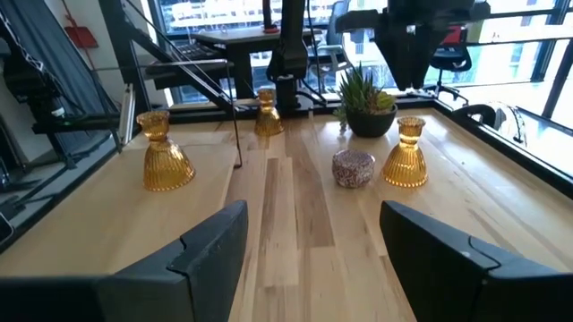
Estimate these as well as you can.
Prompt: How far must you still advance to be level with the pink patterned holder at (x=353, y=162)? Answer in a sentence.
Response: Looking down the gripper's axis, the fingertips are behind the pink patterned holder at (x=353, y=162) by 303 millimeters.

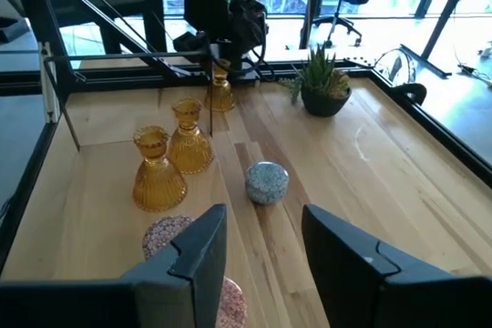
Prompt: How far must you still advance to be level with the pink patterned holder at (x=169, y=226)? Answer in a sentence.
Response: Looking down the gripper's axis, the fingertips are behind the pink patterned holder at (x=169, y=226) by 163 millimeters.

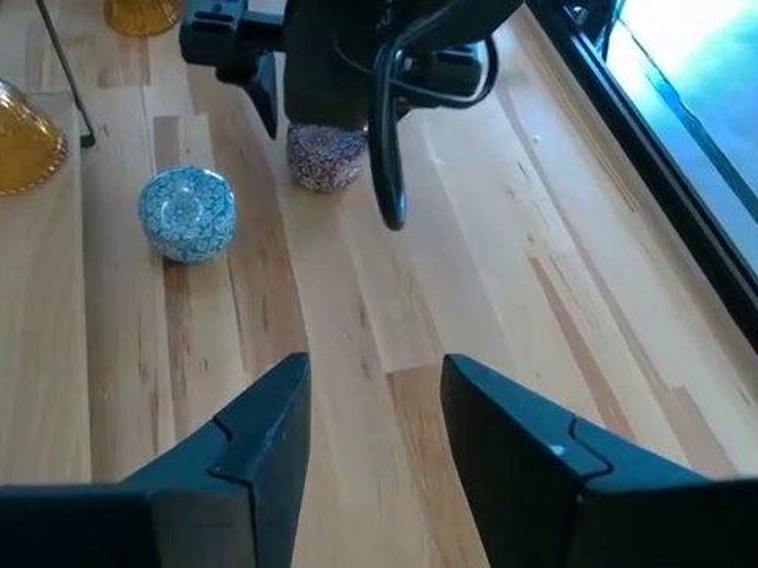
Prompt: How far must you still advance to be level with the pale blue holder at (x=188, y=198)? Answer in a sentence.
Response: Looking down the gripper's axis, the fingertips are behind the pale blue holder at (x=188, y=198) by 235 millimeters.

